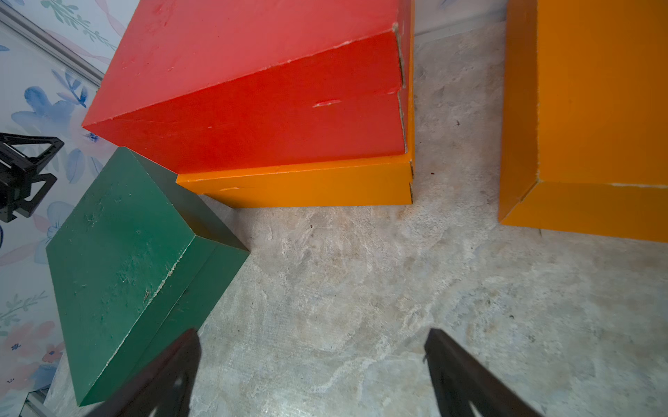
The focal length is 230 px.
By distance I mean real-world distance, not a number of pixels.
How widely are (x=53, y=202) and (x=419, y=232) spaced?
0.83m

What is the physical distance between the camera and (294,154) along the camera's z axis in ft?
0.83

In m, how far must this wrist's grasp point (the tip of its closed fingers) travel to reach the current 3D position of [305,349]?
0.26

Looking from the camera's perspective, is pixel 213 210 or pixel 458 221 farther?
pixel 213 210

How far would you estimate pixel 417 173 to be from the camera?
1.090 feet

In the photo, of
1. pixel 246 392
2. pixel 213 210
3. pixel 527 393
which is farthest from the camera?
pixel 213 210

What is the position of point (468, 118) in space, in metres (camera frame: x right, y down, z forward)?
(0.209, -0.118, 0.327)

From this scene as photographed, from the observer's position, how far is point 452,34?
15.13 inches

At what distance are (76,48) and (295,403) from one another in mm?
883

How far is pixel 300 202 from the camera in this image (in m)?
0.38

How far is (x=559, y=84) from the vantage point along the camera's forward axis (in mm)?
187

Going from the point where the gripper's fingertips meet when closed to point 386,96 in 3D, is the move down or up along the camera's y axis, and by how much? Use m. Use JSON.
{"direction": "up", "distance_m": 0.121}

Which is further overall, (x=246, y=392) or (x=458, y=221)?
(x=246, y=392)

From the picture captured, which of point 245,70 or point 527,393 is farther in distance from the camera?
point 527,393

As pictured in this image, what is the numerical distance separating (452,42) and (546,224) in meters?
0.30

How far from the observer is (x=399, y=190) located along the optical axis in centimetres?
28.6

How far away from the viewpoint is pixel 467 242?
28.1 centimetres

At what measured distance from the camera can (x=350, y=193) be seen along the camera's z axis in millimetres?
312

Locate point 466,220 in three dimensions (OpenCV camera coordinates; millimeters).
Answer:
(182, 13, 289)

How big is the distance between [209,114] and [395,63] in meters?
0.16

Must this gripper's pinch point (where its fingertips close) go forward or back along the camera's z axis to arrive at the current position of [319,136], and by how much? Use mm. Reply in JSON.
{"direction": "forward", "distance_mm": 121}

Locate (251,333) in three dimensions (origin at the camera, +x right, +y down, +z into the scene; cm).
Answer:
(-10.4, 18.0, 36.1)

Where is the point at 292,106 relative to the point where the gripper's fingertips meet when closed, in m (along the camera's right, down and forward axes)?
(-0.021, -0.125, 0.087)

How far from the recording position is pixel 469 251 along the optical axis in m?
0.28

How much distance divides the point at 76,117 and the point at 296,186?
2.329 ft

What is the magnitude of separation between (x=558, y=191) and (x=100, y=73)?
0.97 meters

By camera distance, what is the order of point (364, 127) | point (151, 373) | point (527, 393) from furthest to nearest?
point (527, 393) > point (364, 127) > point (151, 373)
